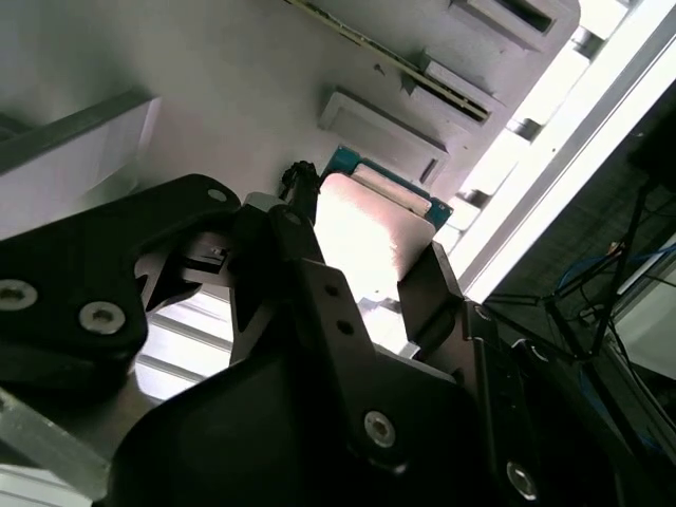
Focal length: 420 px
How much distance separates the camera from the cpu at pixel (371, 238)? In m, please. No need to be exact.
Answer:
0.15
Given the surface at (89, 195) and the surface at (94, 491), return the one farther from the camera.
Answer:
surface at (89, 195)
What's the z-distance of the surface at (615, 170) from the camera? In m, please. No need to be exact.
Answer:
1.06
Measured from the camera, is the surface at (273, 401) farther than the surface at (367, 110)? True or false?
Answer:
False.
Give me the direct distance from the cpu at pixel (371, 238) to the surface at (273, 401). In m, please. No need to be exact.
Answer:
0.09
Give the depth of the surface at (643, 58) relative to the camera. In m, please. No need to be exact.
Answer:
0.18
